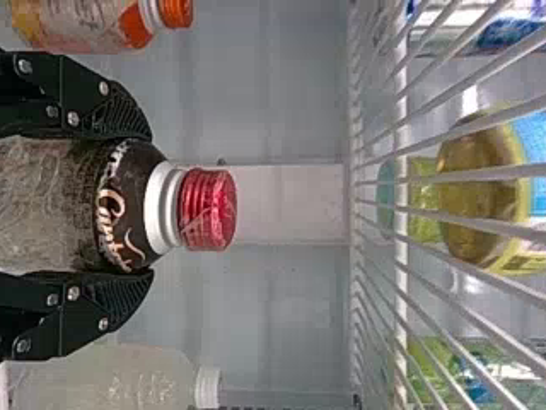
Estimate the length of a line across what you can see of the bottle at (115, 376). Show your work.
True size ≈ 14.9 cm
Opposite edges: (24, 376), (219, 376)
Size in the image = 219 - 24 = 195 px
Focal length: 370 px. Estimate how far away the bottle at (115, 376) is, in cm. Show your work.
Depth = focal length * true size / size in the image = 370 * 14.9 / 195 = 28.3 cm
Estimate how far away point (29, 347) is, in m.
0.11
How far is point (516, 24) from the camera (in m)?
0.25
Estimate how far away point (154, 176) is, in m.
0.16
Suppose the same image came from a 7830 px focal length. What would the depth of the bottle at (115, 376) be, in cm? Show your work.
Depth = focal length * true size / size in the image = 7830 * 14.9 / 195 = 598.3 cm
